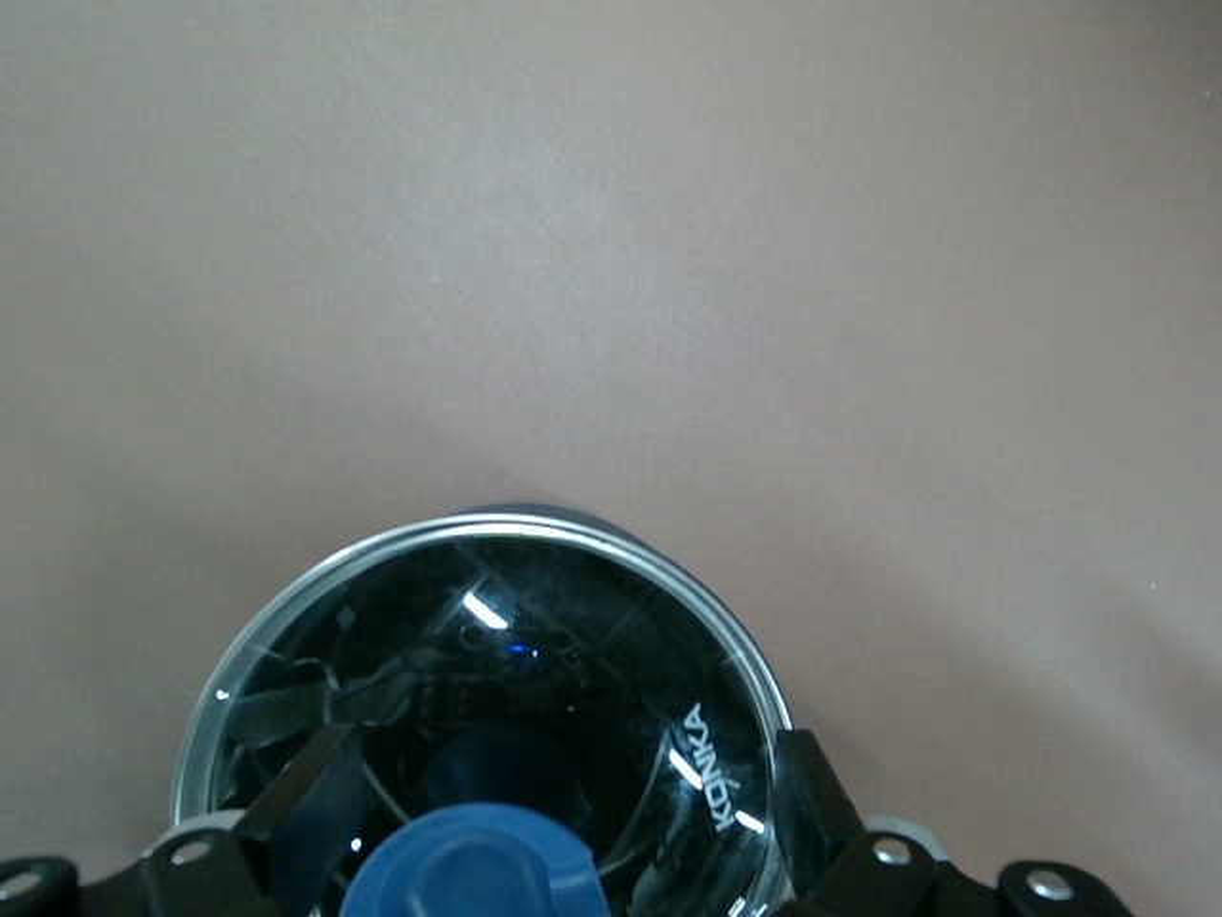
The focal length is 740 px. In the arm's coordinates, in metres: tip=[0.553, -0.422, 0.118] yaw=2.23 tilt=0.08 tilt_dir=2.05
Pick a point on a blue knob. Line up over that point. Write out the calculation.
Blue knob: pixel (478, 872)
Where the gripper would land: (568, 659)
Offset right in the image ≈ -0.021 m
Offset up in the image ≈ -0.028 m
Image right, in the arm's axes = (cos(yaw), sin(yaw)) = (cos(2.23), sin(2.23)) = (-0.612, 0.790)
Image up, in the arm's axes = (-sin(yaw), cos(yaw)) = (-0.790, -0.612)
Move = offset right × image right + offset up × image up = -0.021 × (-0.612, 0.790) + (-0.028) × (-0.790, -0.612) = (0.035, 0.001) m
New position = tip + move = (0.553, -0.422) + (0.035, 0.001) = (0.588, -0.421) m
Distance to move = √(0.035² + 0.001²) = 0.035 m
Lined up to begin with (within 0.02 m)? 0.035 ≥ 0.02, so no
